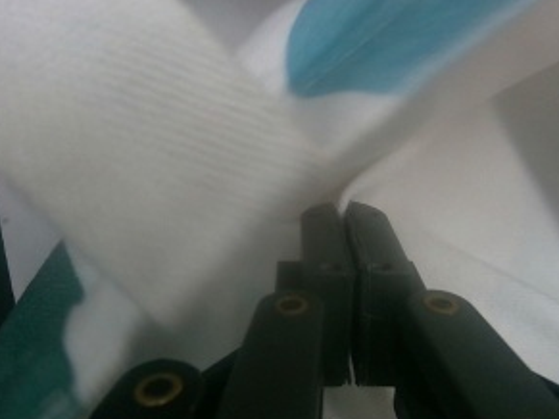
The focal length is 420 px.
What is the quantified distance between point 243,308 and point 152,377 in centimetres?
6.4

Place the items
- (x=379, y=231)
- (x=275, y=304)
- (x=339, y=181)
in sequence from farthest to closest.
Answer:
1. (x=339, y=181)
2. (x=379, y=231)
3. (x=275, y=304)

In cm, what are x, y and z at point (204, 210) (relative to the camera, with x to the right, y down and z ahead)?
(-2.2, 0.0, 12.8)

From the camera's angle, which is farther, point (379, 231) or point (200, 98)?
point (200, 98)

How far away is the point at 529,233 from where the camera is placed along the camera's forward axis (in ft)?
0.50

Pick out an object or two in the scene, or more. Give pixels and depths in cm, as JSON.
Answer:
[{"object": "wide strap", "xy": [118, 148], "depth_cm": 12.4}]

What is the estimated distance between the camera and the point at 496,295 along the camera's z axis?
0.440 ft

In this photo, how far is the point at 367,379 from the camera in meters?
0.08

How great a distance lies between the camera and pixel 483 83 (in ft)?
0.52

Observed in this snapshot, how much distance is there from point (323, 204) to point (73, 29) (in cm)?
8.8

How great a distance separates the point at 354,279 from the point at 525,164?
121mm

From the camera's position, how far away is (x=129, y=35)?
0.12 meters

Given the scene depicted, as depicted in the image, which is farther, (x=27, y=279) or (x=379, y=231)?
(x=27, y=279)

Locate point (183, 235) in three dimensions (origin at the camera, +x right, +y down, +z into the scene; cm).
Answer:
(-2.8, 0.8, 12.5)

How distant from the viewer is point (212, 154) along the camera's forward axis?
12.7 cm

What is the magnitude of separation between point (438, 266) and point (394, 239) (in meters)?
0.06

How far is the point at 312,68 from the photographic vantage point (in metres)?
0.14

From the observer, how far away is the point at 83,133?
12.2 centimetres
